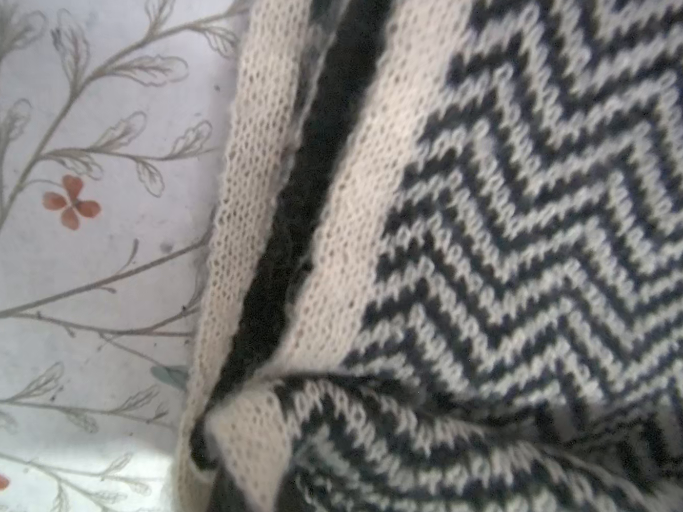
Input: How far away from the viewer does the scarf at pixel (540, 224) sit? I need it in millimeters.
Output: ~98 millimeters
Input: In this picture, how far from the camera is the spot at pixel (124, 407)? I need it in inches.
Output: ~3.4 inches
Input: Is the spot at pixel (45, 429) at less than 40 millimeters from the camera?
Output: no
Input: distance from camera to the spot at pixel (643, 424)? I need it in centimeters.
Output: ~12.0 centimeters
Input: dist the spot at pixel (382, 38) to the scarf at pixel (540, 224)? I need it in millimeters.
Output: ~57 millimeters
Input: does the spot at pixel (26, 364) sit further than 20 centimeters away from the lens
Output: no
